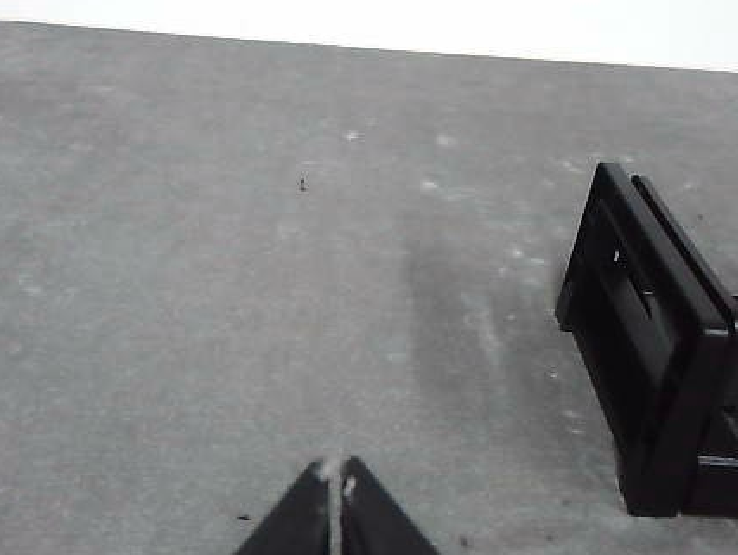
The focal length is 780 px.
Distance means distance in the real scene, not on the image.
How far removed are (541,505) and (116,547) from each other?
14.4 cm

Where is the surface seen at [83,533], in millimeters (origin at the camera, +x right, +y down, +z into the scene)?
(-92, 82, 248)

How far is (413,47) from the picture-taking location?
2.311 feet

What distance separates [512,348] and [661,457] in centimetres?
9.8

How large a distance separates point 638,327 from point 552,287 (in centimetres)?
10.4

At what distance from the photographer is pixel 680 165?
21.19 inches

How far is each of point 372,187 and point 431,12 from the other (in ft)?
0.923

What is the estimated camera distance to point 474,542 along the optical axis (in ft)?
0.852

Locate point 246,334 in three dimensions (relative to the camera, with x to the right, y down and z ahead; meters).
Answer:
(-0.054, 0.025, 0.342)

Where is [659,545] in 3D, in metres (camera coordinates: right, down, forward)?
(0.097, 0.089, 0.265)

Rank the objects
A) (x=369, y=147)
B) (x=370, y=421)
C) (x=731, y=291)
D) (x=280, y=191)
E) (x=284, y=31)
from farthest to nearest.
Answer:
(x=284, y=31)
(x=369, y=147)
(x=280, y=191)
(x=731, y=291)
(x=370, y=421)

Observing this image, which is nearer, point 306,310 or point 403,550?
point 403,550

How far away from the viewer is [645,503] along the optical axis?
0.899 ft

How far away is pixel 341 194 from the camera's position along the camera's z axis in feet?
1.515

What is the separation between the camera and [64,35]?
0.676 metres

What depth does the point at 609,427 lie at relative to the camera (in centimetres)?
31.2

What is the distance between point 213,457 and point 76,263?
14.9 cm

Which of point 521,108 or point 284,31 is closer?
point 521,108

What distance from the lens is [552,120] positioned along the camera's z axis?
590 mm

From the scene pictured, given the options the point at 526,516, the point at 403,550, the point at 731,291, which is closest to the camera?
the point at 403,550

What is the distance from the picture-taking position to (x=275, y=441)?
11.39 inches

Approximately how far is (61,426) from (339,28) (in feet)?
1.638

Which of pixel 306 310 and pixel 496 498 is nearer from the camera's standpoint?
pixel 496 498
